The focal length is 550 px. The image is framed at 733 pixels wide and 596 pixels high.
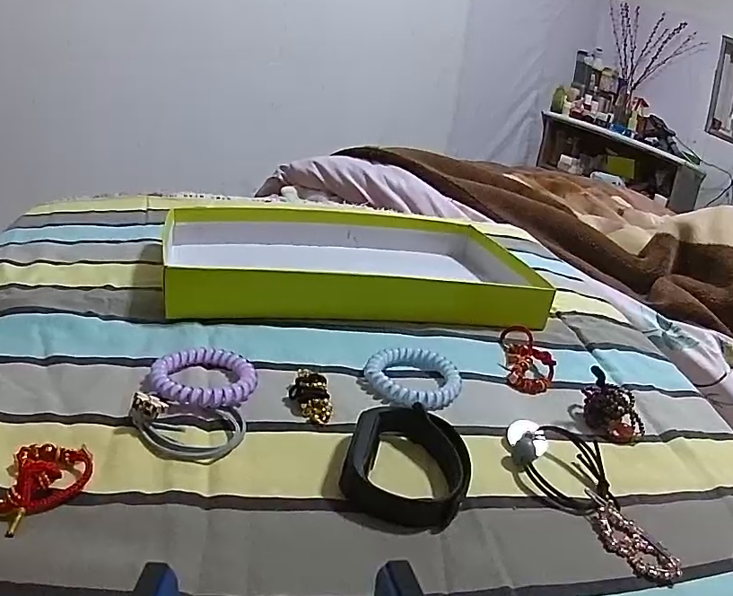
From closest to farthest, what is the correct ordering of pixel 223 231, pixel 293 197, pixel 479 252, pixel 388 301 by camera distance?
pixel 388 301
pixel 223 231
pixel 479 252
pixel 293 197

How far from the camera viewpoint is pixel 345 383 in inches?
11.43

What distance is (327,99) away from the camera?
5.443ft

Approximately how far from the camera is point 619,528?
22.2 cm

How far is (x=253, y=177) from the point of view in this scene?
1.59 meters

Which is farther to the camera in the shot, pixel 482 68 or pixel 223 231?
pixel 482 68

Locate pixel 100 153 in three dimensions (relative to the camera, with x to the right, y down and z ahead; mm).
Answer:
(-644, -397, 1255)

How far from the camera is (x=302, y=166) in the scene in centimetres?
91.0

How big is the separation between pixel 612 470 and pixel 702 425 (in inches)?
4.78

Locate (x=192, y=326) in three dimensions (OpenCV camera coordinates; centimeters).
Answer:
(-10.4, 1.5, 32.1)

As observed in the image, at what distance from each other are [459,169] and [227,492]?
832 millimetres

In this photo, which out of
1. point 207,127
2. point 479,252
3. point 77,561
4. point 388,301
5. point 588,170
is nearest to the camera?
point 77,561

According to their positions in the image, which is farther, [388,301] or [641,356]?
[641,356]

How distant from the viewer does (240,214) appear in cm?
46.0

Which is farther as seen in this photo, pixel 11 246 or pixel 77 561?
pixel 11 246

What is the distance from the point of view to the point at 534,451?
9.85 inches

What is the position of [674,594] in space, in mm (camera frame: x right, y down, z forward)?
(140, 115, 187)

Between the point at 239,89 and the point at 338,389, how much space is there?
1.37 meters

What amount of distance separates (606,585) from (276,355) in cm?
20.6

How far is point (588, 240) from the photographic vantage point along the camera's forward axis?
836 millimetres

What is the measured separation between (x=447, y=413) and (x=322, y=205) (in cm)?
37.0

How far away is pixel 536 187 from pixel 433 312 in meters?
0.83

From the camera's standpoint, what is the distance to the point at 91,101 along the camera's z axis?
119.0cm
